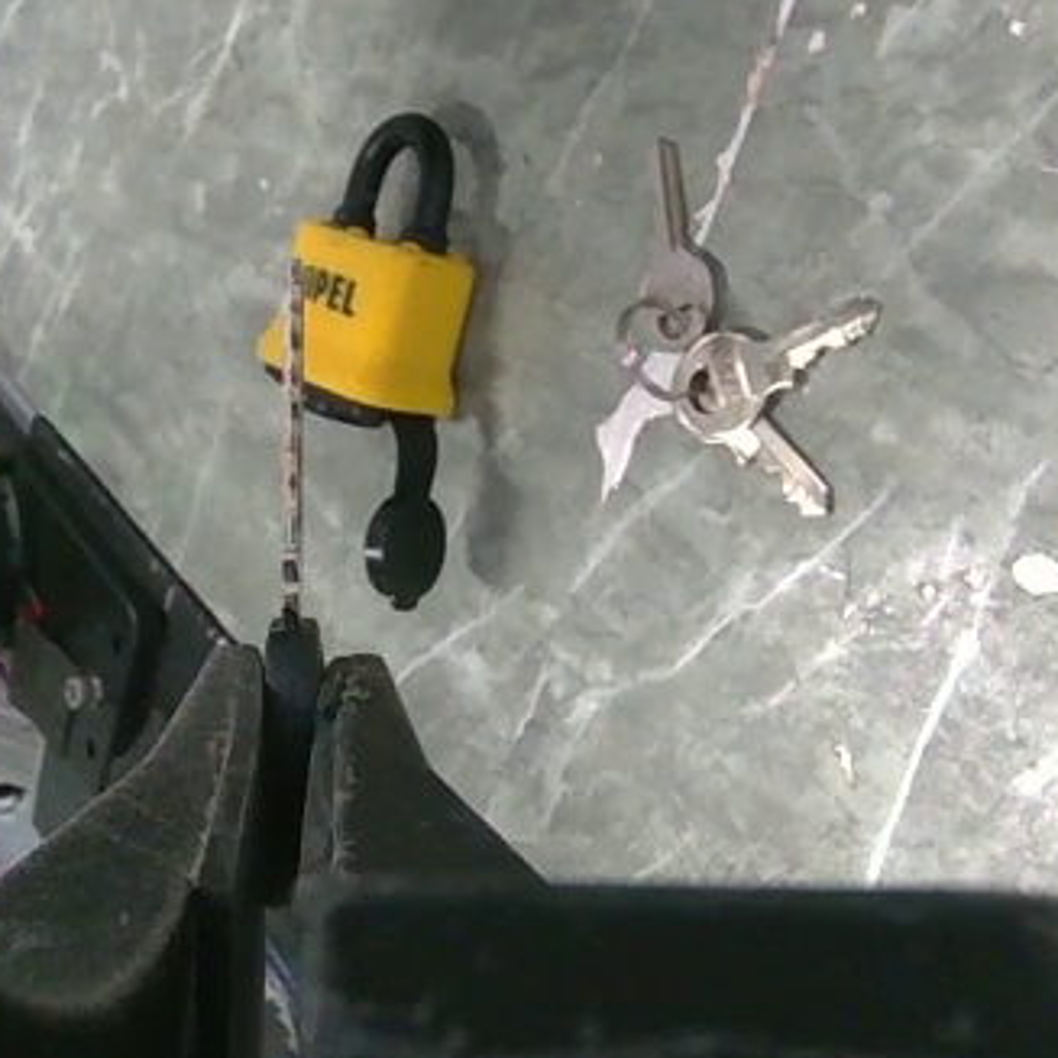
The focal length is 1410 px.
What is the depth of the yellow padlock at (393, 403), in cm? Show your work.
Physical size ≈ 10.7 cm
Edges: (372, 130), (410, 607)
Size in the image = √((410 − 372)² + (607 − 130)²) = 479 px
Distance from the camera = focal length × physical size / size in the image = 1410 × 10.7 / 479 = 31.5 cm
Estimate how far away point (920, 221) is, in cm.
22.3
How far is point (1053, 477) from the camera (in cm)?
20.6
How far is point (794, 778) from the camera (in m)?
0.243
